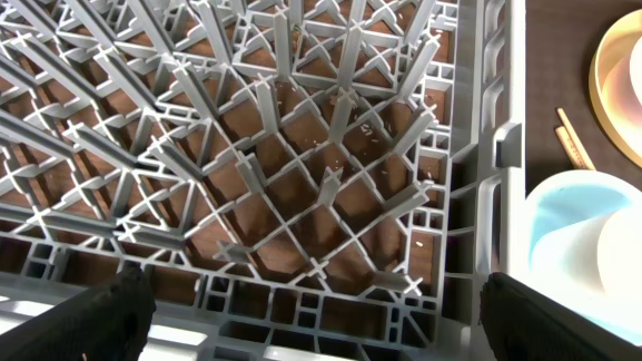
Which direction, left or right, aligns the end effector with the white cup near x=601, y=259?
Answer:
right
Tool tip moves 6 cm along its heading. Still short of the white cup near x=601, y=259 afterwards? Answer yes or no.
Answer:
yes
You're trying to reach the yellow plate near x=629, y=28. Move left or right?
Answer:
right
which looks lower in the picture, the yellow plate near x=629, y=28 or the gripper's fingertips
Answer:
the gripper's fingertips
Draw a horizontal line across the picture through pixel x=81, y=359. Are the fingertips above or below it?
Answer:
above
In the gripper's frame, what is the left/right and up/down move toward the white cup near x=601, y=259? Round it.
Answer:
16 cm right / 7 cm down
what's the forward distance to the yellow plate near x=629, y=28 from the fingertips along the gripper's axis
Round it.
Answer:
29 cm
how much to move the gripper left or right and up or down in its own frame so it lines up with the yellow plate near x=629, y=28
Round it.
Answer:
30 cm right / 4 cm up
